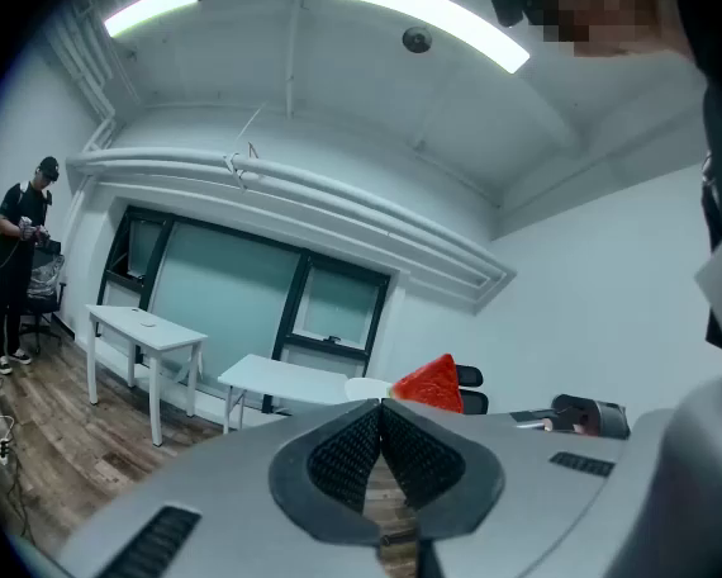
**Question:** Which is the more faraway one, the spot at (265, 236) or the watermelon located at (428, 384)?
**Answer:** spot at (265, 236)

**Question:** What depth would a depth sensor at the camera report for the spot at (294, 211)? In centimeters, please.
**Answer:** 159

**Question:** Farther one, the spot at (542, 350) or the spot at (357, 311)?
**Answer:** spot at (357, 311)

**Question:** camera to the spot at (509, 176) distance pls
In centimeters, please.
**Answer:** 174

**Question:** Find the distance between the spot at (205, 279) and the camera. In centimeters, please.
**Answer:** 169

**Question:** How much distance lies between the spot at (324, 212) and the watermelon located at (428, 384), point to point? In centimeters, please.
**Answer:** 166

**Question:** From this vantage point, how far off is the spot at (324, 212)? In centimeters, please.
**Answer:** 158

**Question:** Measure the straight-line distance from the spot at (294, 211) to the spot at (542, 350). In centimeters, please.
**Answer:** 229

